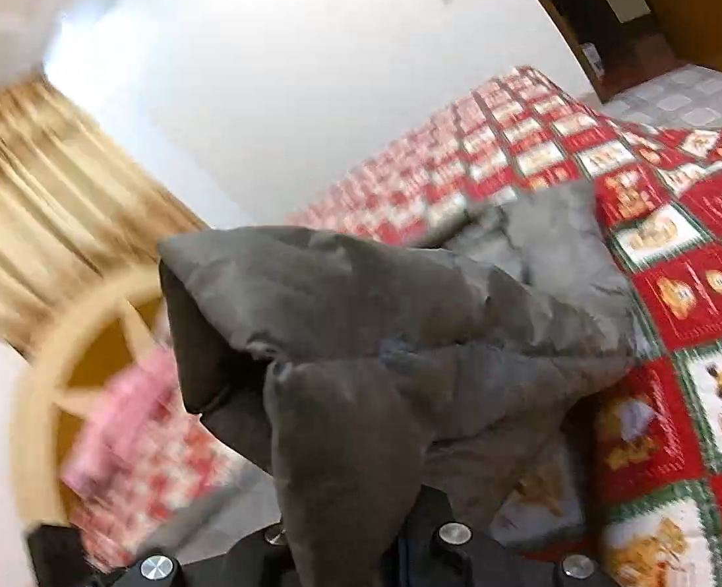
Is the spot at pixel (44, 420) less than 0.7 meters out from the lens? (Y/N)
N
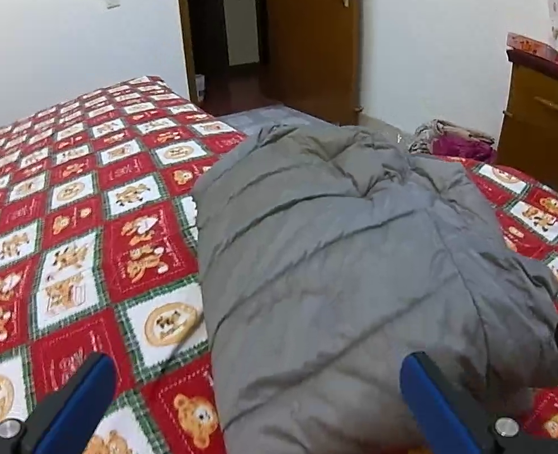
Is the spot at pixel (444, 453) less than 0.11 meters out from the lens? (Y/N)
Y
